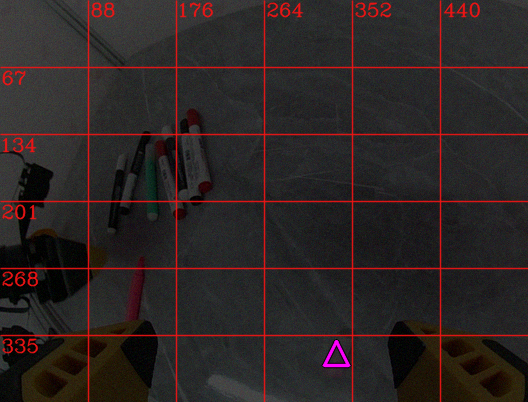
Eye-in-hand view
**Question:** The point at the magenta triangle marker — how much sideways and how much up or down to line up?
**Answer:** right: 0.050 m, then down: 0.115 m

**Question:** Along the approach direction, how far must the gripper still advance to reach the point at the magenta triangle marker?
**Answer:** 0.063 m

